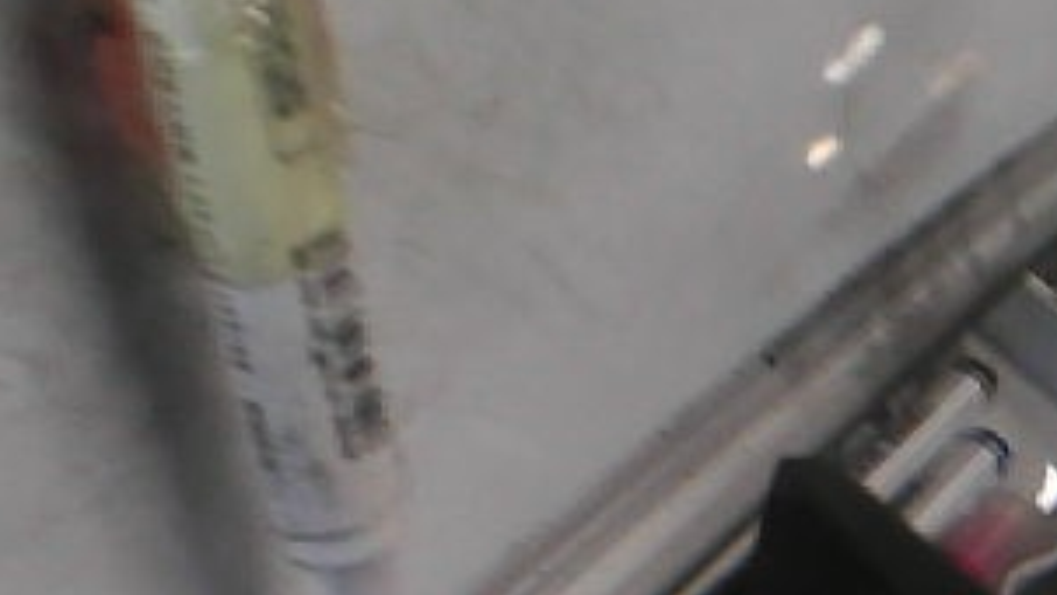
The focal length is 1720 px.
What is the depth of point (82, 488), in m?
0.179
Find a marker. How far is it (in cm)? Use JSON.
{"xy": [236, 54], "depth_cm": 16.3}
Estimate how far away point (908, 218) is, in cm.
29.1
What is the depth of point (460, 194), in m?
0.217
